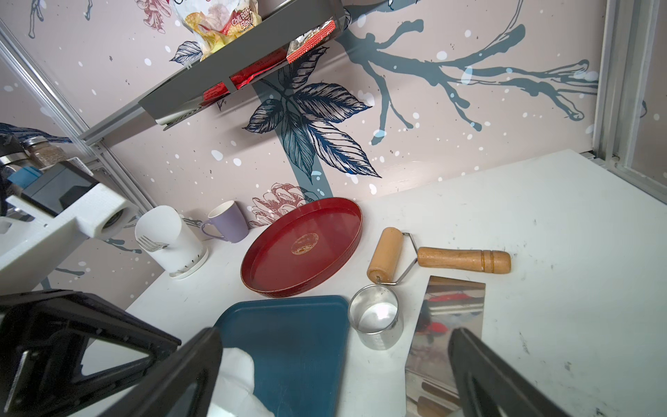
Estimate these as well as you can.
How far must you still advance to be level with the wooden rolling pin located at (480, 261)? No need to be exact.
0.19 m
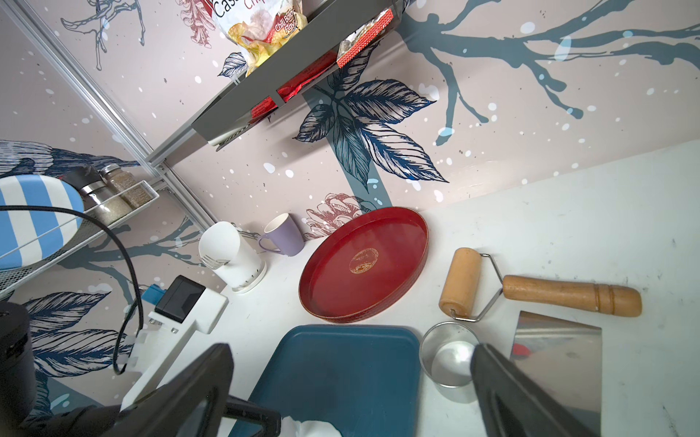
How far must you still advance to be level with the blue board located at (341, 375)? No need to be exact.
0.15 m
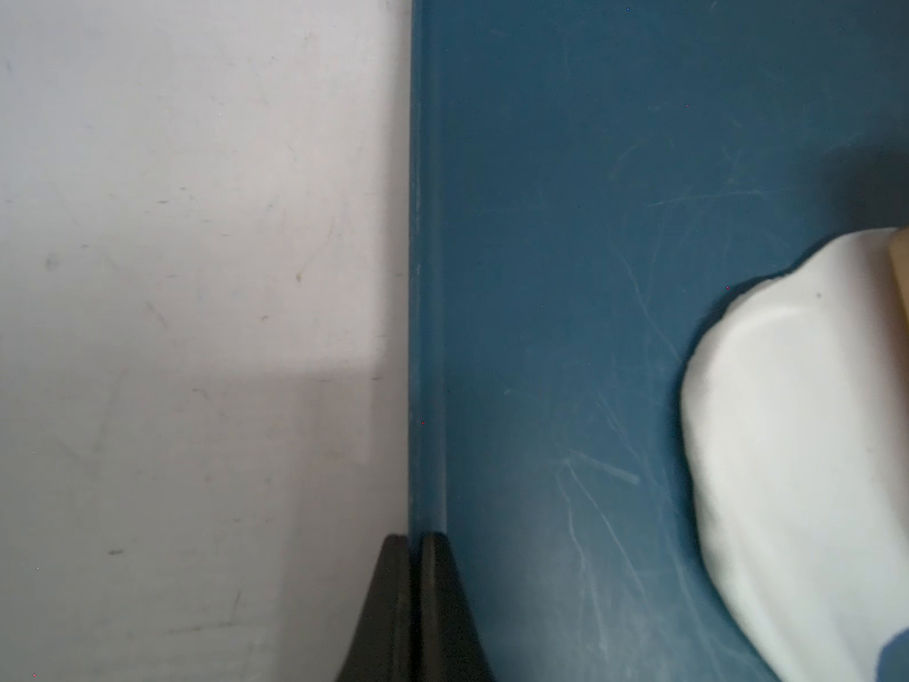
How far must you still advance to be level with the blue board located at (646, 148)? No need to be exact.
0.06 m
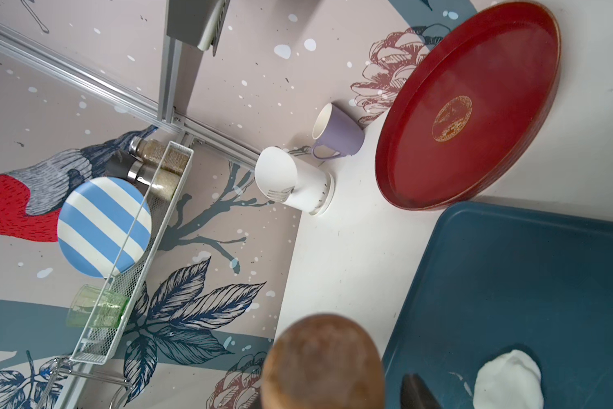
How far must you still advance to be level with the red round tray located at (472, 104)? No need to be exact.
0.38 m
